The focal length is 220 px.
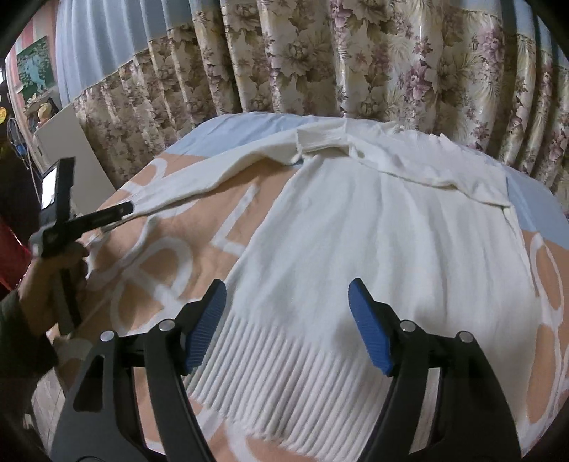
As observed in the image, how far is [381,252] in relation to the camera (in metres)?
0.21

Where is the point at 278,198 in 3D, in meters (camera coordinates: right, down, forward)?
(-0.008, -0.038, 0.280)

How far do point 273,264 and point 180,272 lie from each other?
107 millimetres

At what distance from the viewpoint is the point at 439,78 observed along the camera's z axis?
395 millimetres

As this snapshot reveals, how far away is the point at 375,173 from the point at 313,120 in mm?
237

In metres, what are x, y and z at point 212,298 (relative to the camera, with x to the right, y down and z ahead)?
(-0.034, 0.033, 0.095)

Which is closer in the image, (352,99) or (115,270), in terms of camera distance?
(115,270)

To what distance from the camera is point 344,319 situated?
16.7cm

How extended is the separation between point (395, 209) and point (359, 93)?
0.51m

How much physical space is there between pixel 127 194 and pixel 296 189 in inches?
13.12

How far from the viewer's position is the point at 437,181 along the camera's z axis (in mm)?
261

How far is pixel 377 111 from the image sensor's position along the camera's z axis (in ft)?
2.00

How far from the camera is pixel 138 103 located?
0.96 metres

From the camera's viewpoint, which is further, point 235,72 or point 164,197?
point 235,72

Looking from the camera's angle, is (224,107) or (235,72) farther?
(224,107)

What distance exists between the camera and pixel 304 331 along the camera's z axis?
164 mm

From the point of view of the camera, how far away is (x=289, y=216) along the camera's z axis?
0.835 feet

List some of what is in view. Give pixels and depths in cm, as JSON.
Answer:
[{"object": "white sweater", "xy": [373, 231], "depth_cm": 22.6}, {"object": "bed", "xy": [213, 227], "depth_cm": 26.5}]
